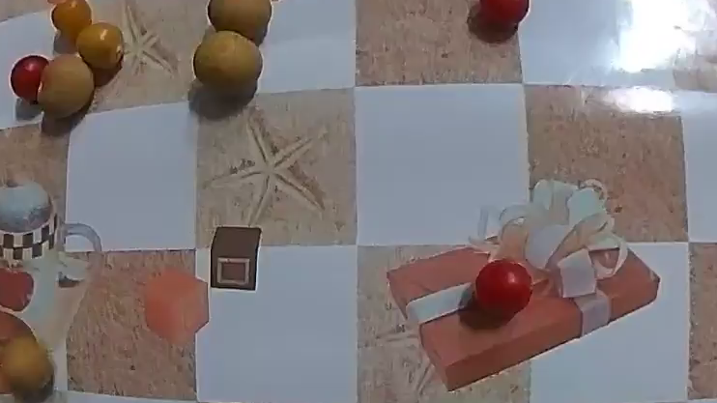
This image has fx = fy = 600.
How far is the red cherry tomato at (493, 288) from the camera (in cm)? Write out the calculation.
Actual size ~ 2.1 cm
Edges: (473, 288), (531, 288)
Size in the image = 531 - 473 = 58 px
Distance from the camera = focal length * actual size / size in the image = 600 * 2.1 / 58 = 21.7 cm
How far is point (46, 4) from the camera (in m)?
0.260
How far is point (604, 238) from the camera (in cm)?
21.5
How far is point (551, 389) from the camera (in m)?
0.216
